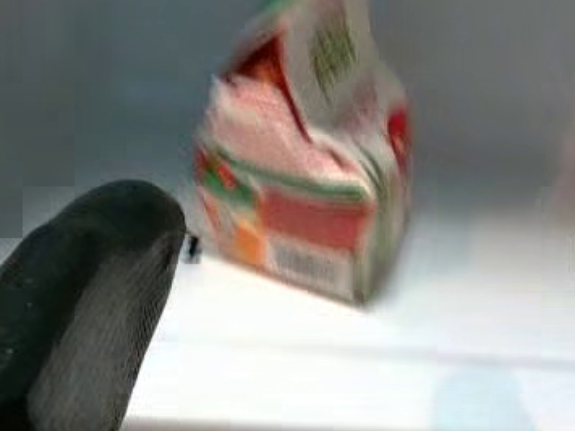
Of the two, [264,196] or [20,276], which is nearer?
[20,276]

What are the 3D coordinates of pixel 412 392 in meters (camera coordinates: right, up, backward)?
(0.037, -0.053, -0.198)

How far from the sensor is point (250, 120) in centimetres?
20.0

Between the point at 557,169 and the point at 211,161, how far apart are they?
19.9 cm

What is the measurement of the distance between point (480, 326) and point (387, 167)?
6.5 cm

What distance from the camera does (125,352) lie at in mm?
85

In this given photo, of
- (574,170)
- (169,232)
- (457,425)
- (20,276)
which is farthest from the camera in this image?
(574,170)

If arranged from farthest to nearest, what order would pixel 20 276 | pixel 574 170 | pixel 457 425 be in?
pixel 574 170
pixel 457 425
pixel 20 276

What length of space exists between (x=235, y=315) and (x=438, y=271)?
8.2 centimetres

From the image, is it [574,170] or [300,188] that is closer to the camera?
[300,188]

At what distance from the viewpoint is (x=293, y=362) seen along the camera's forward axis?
0.203m

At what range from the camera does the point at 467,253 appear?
0.262m

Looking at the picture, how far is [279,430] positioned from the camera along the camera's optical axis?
0.599ft

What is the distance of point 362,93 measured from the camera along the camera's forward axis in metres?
0.217

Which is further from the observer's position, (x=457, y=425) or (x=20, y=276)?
(x=457, y=425)

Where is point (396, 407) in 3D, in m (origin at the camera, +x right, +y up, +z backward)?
(0.032, -0.055, -0.193)

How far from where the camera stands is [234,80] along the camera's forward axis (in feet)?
0.646

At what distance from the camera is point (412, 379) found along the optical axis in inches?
7.98

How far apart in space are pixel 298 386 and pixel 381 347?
0.032 metres

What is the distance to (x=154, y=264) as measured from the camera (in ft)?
0.307

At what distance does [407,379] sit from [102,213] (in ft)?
0.468

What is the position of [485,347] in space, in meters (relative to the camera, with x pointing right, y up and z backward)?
(0.066, -0.043, -0.217)

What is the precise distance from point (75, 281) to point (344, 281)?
0.515ft
